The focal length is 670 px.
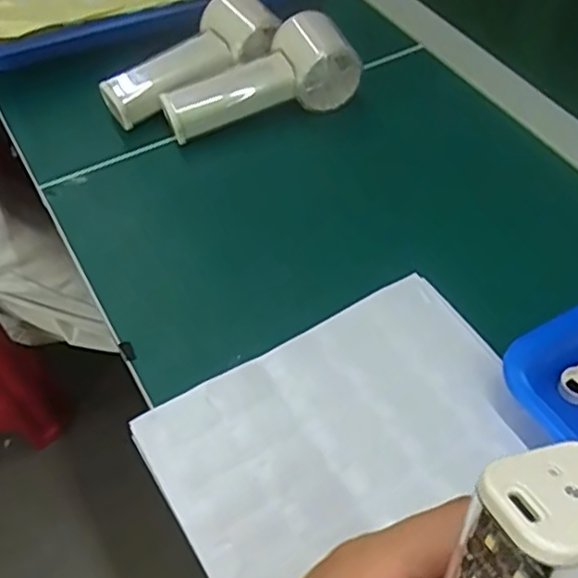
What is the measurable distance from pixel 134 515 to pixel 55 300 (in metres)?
0.45

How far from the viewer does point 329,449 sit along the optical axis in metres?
0.36

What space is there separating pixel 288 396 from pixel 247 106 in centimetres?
24.4

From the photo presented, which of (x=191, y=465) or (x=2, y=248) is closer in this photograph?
(x=191, y=465)

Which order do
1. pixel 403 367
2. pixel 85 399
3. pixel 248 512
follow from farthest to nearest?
pixel 85 399 → pixel 403 367 → pixel 248 512

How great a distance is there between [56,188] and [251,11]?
24.0 centimetres

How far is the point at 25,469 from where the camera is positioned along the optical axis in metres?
1.12

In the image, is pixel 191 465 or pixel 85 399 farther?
pixel 85 399

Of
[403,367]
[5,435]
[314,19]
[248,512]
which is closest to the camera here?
[248,512]

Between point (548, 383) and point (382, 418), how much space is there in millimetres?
94

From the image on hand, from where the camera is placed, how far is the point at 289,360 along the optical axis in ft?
1.28

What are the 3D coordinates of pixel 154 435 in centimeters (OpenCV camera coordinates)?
(-7.3, 8.0, 36.7)

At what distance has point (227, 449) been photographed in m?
0.36

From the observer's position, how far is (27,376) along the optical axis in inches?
47.58

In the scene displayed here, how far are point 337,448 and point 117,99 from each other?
0.32 m

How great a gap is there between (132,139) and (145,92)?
0.134 ft

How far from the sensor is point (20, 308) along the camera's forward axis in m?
0.90

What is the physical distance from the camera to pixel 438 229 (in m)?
0.61

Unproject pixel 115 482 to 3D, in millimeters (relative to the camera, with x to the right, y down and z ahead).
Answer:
(-289, 322, 1120)

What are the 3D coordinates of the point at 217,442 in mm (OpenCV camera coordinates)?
(-39, 83, 365)

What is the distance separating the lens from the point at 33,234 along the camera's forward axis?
2.666ft

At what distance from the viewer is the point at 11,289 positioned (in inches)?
33.55

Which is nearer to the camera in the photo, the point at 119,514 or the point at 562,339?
the point at 562,339
